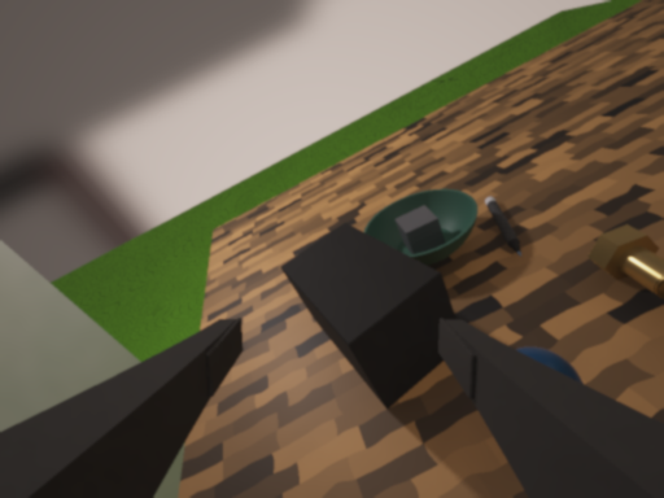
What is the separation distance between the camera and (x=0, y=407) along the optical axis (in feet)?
1.541

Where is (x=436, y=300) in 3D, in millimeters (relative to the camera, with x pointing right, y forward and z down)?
(67, 217, 33)

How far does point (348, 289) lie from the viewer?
234 mm

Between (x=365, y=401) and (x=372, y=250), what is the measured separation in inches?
4.33

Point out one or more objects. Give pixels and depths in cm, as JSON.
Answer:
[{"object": "bowl", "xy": [444, 206], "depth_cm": 36.3}, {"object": "box", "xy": [374, 308], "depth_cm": 21.0}, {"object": "pen", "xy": [503, 225], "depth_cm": 31.5}, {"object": "block", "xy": [420, 230], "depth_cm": 32.3}]

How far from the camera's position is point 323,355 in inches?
11.55

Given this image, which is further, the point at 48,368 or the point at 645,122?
the point at 48,368

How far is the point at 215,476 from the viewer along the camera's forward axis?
9.64 inches

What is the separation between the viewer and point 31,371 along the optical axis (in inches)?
21.10

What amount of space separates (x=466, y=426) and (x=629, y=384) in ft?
0.297

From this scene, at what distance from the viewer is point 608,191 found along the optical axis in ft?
1.009

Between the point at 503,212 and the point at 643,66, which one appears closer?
the point at 503,212

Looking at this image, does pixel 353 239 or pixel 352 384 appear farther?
pixel 353 239

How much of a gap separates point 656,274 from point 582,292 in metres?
0.043

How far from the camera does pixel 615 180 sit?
0.315 m

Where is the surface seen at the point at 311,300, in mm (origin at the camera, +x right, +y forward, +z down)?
(-14, 242, 37)

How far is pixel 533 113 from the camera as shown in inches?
19.55

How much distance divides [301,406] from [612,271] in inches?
9.59
